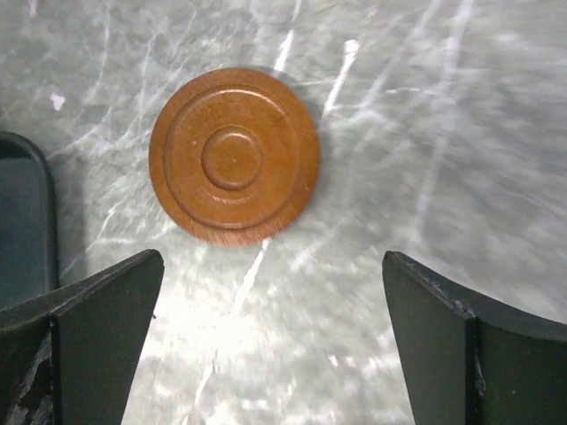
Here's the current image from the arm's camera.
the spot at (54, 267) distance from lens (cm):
25.9
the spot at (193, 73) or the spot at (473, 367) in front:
spot at (473, 367)
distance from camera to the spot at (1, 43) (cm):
28.1
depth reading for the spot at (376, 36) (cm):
22.9
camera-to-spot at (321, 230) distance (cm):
23.9
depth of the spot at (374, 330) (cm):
23.4
